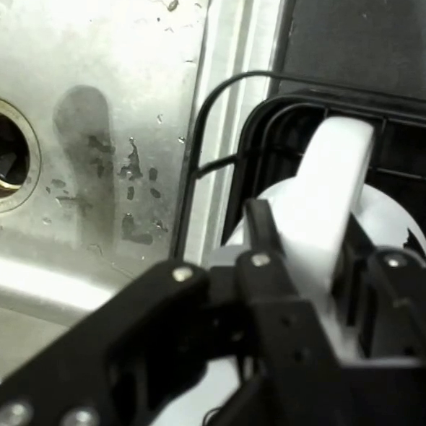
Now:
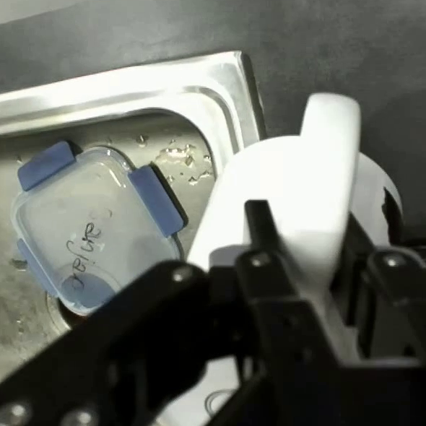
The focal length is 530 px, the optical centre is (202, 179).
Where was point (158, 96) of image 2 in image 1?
out of view
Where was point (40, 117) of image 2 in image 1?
out of view
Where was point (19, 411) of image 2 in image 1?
on the gripper
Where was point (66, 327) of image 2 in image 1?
out of view
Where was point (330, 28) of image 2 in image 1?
out of view
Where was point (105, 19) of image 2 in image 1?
out of view
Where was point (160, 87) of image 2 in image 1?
out of view
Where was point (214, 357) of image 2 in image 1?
on the gripper
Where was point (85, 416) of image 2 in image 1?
on the gripper
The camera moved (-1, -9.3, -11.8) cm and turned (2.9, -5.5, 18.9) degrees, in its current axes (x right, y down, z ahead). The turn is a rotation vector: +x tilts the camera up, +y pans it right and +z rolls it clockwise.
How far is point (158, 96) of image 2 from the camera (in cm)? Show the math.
Same point in image 1: out of view, so can't triangulate
Depth by eye: about 41.5 cm
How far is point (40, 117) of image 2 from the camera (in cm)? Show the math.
Same point in image 1: out of view, so can't triangulate
Depth by eye: about 45.2 cm
